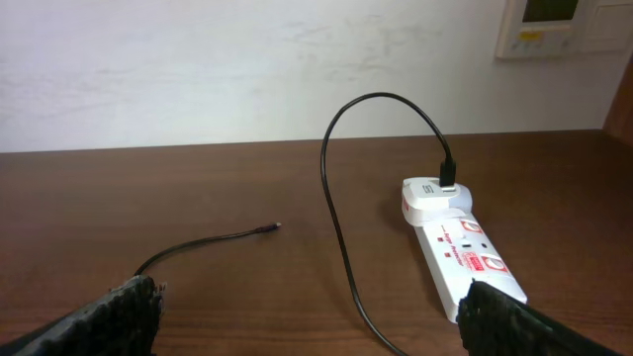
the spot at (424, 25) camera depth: 54 cm.
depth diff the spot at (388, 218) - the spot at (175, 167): -15 cm.
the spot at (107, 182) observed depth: 52 cm.
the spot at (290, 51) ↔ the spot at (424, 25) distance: 23 cm.
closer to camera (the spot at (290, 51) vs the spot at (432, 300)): The spot at (432, 300).
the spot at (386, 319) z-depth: 28 cm.
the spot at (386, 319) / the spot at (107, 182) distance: 48 cm.
